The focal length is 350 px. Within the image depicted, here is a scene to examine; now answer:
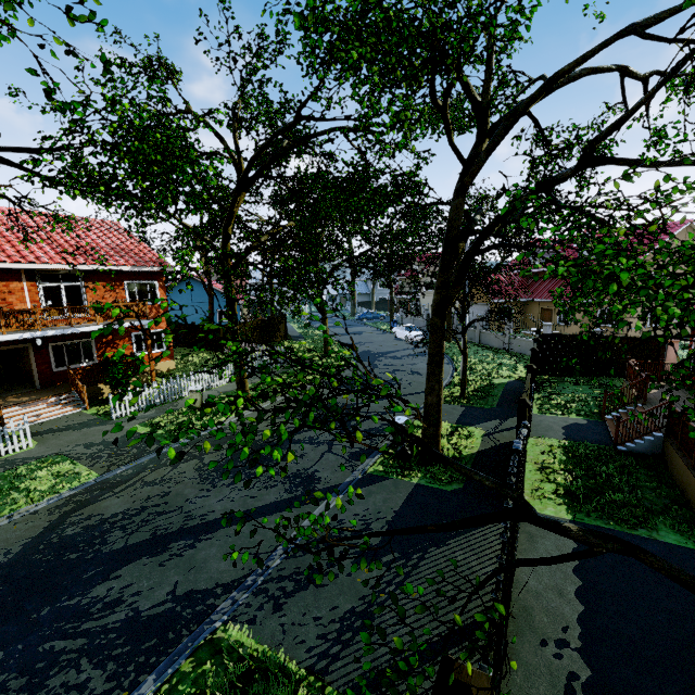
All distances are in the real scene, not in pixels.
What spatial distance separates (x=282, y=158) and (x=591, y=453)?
17539 millimetres

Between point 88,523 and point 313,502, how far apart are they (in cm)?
943

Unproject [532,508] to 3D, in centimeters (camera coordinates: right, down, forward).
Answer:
(114, 99, 213)

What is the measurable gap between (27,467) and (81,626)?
7.79m

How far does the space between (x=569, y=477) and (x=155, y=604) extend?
1016 centimetres

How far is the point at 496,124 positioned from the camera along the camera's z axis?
30.7ft

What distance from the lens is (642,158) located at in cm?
1283

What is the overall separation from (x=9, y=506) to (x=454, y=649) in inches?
448

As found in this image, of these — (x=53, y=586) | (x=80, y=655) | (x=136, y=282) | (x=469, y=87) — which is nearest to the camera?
(x=80, y=655)

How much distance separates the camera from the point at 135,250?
21281 millimetres

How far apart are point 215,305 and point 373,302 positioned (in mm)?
31758

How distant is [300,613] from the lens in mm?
5965

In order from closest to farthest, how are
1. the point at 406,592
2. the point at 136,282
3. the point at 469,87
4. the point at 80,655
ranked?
1. the point at 406,592
2. the point at 80,655
3. the point at 469,87
4. the point at 136,282

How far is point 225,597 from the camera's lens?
6402 millimetres

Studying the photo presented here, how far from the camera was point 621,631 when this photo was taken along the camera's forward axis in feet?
17.5

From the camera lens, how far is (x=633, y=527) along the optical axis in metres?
7.55

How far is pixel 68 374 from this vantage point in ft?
53.5

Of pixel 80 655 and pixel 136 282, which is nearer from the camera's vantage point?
pixel 80 655

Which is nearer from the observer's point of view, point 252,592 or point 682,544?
point 252,592

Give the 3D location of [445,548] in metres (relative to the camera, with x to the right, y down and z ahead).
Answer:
(2.04, 4.18, 7.21)

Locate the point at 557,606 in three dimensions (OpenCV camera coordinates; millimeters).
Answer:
(3524, 4344, 5828)

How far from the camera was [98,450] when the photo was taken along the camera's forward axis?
481 inches

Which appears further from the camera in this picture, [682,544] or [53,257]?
[53,257]
